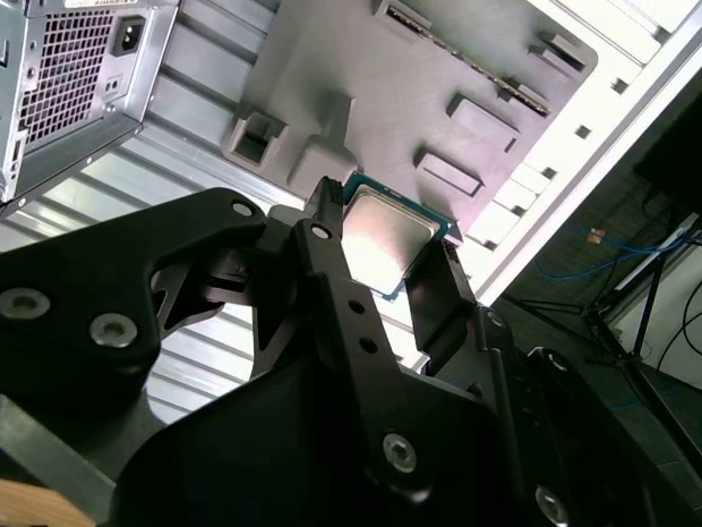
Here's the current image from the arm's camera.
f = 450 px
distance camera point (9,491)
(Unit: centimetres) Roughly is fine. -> About 82 centimetres
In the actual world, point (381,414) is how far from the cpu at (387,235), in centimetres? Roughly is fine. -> About 9 centimetres
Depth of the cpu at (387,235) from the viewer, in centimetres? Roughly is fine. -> About 15 centimetres
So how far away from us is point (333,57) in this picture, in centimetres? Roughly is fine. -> About 33 centimetres
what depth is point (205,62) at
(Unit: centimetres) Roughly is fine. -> About 33 centimetres
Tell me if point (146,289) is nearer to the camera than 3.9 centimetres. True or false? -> False
